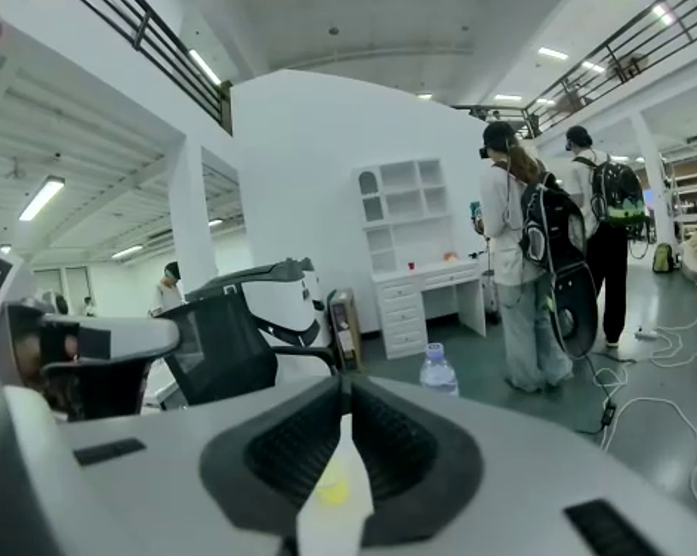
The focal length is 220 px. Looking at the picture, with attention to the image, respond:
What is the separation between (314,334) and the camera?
131.5 cm

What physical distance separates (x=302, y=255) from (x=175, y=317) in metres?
1.702

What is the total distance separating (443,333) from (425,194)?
1.483 meters

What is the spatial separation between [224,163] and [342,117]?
142.5 cm

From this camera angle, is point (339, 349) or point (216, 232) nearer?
point (339, 349)

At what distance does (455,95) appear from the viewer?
5039 millimetres

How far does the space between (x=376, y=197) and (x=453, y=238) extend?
38.66 inches

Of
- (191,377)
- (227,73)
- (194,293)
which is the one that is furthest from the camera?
(227,73)

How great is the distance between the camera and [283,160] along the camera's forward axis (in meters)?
2.270

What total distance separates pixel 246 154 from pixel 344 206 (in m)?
1.359

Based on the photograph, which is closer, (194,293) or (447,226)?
(194,293)

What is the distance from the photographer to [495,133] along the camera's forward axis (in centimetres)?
91.2

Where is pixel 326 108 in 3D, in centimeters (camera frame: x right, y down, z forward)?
(-25.7, -196.9, 217.8)

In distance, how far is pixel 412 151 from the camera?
220.8 centimetres

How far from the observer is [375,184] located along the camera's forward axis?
2132mm

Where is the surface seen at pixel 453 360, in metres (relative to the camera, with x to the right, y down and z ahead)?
(0.869, 0.688, 1.702)

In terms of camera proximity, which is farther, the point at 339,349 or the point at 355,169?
the point at 355,169

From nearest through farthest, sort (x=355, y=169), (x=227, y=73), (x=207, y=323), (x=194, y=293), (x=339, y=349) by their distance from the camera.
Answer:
1. (x=207, y=323)
2. (x=194, y=293)
3. (x=339, y=349)
4. (x=355, y=169)
5. (x=227, y=73)

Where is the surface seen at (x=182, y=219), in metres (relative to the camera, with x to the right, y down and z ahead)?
(-1.302, -0.447, 1.468)

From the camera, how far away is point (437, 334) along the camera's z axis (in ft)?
7.363

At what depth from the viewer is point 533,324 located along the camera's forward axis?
3.459 ft

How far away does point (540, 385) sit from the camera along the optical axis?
3.469 feet

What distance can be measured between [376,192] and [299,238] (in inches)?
37.56
